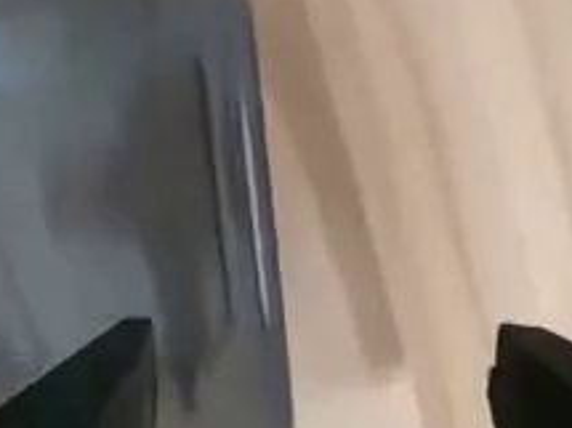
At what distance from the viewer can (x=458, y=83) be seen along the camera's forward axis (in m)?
0.270

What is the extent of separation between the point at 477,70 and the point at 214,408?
13.5 cm

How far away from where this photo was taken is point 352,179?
27.2 cm

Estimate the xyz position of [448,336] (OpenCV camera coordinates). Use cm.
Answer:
(5.3, 4.0, 28.6)

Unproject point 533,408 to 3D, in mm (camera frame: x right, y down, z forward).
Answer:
(26, 21, 94)

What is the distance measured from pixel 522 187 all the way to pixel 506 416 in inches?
7.39

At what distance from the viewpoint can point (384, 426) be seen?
0.944 ft

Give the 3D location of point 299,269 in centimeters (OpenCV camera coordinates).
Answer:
(0.4, 1.8, 27.4)

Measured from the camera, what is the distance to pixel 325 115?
0.872 ft

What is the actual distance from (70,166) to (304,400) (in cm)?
10.6

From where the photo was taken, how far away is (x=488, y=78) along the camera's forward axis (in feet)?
0.888

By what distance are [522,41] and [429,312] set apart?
0.299 feet

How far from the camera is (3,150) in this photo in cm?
25.5

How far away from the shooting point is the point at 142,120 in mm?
259

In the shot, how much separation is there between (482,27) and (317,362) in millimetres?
118

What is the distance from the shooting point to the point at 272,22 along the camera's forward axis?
259 millimetres

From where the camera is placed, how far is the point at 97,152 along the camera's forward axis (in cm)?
25.9

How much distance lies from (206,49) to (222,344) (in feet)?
0.302
